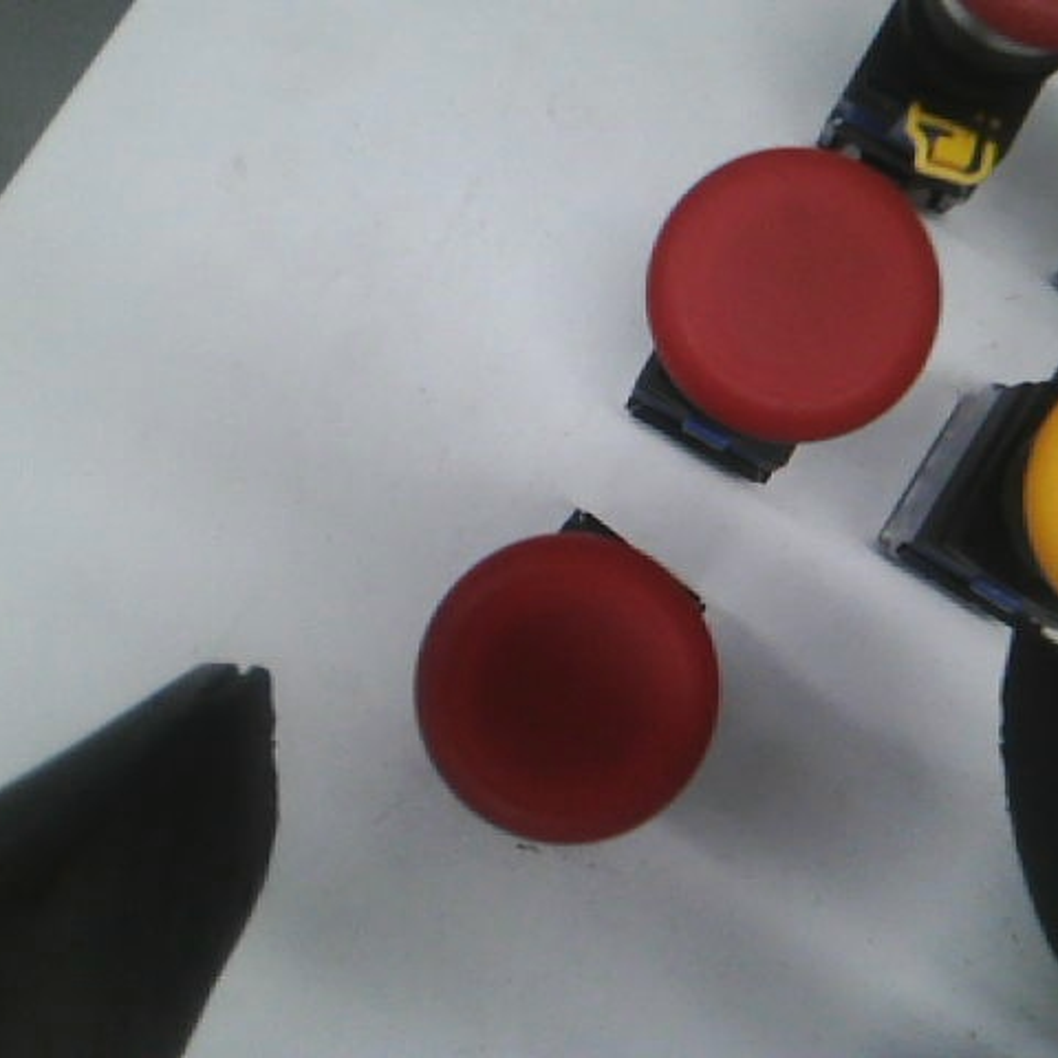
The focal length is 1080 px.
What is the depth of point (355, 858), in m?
0.208
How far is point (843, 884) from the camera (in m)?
0.210
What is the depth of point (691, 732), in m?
0.136
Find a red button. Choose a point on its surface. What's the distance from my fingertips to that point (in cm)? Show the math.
Where the fingertips would meet: at (633, 793), depth ~ 11.6 cm
Red button: at (794, 265), depth ~ 14.0 cm
Ahead = object depth - fingertip depth = 14.0 - 11.6 = 2.4 cm
Right of the fingertips ~ 2.1 cm
Down from the fingertips ~ -6.1 cm
Straight-line distance = sqrt(ahead**2 + right**2 + down**2) = sqrt(2.4**2 + 2.1**2 + (-6.1)**2) = 6.9 cm
